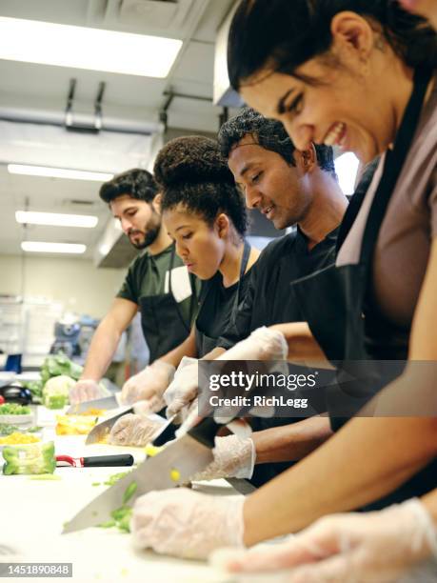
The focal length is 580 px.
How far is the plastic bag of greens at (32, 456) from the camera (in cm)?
134.9
